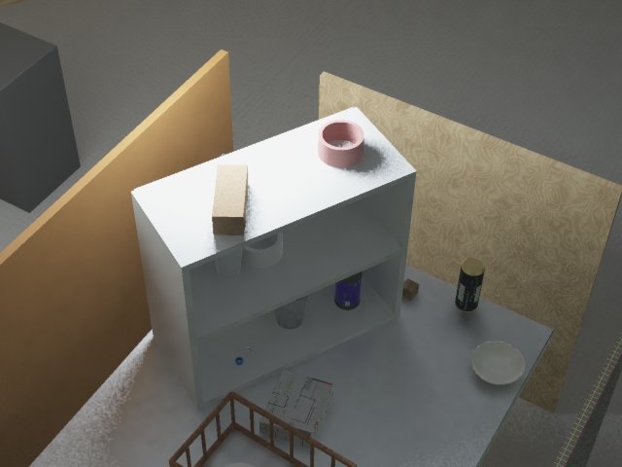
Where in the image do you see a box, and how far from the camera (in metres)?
[230, 199], 2.012 metres

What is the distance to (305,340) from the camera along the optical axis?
240.5 centimetres

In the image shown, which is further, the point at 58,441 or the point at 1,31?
the point at 1,31

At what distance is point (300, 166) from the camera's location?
214.8cm

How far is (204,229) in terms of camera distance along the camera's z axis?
2.028 m

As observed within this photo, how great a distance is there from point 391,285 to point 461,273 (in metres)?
0.158

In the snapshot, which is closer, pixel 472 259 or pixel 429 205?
pixel 472 259

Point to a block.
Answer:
(410, 289)

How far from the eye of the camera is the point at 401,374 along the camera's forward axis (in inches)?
93.06

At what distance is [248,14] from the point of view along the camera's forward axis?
4427mm

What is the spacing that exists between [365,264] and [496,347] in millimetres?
370

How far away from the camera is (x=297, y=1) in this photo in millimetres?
4492

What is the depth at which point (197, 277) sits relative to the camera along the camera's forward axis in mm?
2236

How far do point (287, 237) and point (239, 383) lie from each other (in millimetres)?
329

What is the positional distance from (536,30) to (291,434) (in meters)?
2.721

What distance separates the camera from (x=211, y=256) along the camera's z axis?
78.20 inches

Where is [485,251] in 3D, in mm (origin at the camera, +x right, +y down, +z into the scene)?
(456, 47, 2830)

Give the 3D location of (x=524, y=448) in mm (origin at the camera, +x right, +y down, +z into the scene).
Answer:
(597, 600, 3033)

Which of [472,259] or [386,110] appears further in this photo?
[386,110]
